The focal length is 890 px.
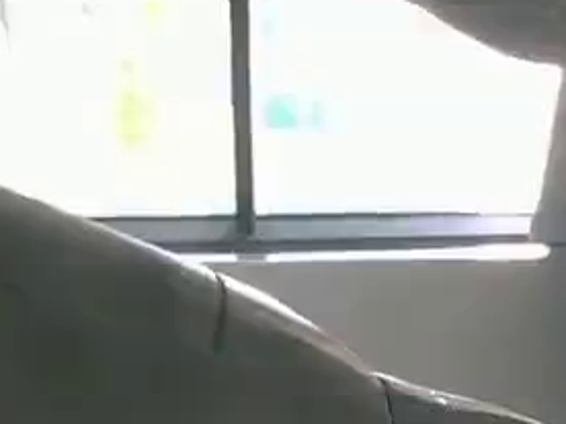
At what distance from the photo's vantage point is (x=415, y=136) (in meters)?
3.13

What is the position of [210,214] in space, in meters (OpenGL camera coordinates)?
(-0.235, -0.006, -3.271)

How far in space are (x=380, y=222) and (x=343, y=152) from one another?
29.6 centimetres

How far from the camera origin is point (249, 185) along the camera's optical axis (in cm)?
314.5

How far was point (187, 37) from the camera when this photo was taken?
9.738ft

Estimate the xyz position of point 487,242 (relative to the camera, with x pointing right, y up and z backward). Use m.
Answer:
(0.738, -0.112, -3.157)

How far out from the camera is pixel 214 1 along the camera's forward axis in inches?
114.33

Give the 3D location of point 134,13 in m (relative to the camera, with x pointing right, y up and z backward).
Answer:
(-0.440, 0.621, -2.937)

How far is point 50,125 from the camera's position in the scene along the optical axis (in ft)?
10.28

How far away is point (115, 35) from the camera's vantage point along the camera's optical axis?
297.5 cm

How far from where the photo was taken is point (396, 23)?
2930mm

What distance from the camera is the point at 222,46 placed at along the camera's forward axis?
2976 millimetres

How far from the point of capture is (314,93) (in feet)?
10.03
